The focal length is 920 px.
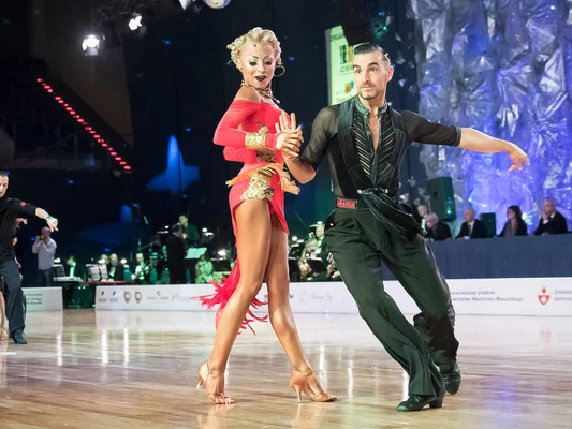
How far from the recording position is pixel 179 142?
23782 mm

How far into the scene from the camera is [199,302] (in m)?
17.4

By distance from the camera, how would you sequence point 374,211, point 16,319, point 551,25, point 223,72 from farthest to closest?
point 223,72 → point 551,25 → point 16,319 → point 374,211

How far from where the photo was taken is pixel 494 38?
1811cm

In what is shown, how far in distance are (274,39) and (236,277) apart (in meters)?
1.26

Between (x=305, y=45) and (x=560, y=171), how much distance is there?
665cm

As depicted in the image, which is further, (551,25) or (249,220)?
(551,25)

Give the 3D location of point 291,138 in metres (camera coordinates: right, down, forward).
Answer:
(0.02, -0.34, 4.18)

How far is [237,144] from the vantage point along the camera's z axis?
4.54 meters

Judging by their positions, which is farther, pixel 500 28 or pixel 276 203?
pixel 500 28

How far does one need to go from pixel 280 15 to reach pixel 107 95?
223 inches

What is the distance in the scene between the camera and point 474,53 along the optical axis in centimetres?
1849

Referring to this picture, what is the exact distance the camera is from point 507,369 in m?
5.93

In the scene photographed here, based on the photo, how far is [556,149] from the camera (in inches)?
670

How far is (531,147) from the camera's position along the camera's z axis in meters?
17.4

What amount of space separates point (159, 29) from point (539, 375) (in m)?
19.4

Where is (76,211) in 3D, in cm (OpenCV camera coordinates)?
(-533, -7, 2351)

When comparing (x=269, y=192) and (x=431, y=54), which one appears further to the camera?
(x=431, y=54)

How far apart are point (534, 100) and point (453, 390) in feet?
45.2

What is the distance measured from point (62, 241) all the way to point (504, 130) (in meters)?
11.6

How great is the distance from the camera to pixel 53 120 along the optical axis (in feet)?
77.6

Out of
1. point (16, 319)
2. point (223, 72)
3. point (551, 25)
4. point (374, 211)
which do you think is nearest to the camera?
point (374, 211)

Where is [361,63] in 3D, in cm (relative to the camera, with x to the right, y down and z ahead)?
(36, -71, 436)
